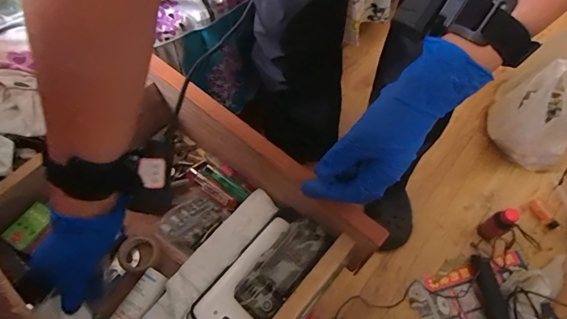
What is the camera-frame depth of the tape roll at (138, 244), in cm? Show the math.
Opposite edges: (116, 254), (158, 253)
True size parallel to the image plane ≈ 5.3 cm
Size in pixels = √((158 - 116)² + (254 - 253)²) = 42 px
Focal length ≈ 360 px
Distance = focal length · true size / size in pixels = 360 · 5.3 / 42 = 45.4 cm
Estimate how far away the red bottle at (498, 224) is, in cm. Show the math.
Opposite edges: (479, 236), (518, 210)
True size parallel to the image plane ≈ 10.4 cm
Size in pixels = √((518 - 479)² + (236 - 210)²) = 47 px
Distance = focal length · true size / size in pixels = 360 · 10.4 / 47 = 79.7 cm
